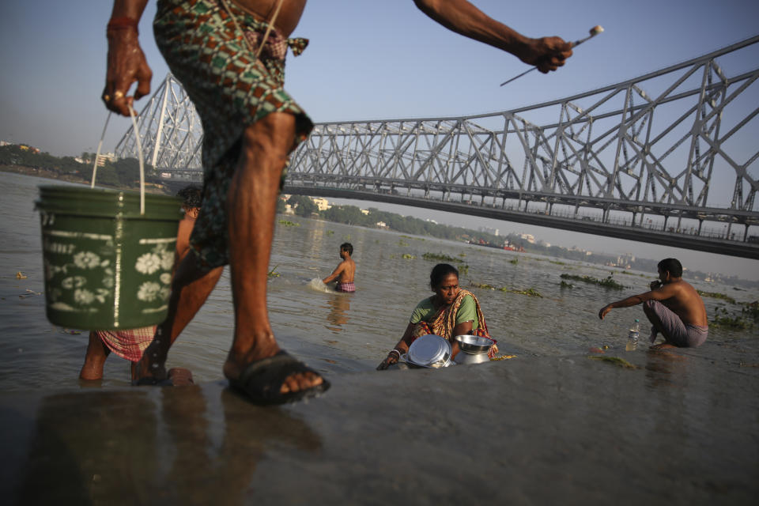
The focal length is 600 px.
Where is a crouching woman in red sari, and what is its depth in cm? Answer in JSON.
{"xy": [442, 315], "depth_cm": 309.3}
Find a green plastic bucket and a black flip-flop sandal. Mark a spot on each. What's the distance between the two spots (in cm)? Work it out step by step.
Green plastic bucket: at (107, 257), depth ~ 120.1 cm
Black flip-flop sandal: at (273, 379), depth ~ 120.7 cm
Offset in the image plane ~ 41.2 cm
Depth offset = 120.7 - 120.1 = 0.6 cm
Straight-line distance = sqrt(offset in the image plane**2 + depth offset**2) = sqrt(41.2**2 + 0.6**2) = 41.2 cm
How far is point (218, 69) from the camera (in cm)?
129.6
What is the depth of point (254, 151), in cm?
127.9
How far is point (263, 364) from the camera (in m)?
1.242
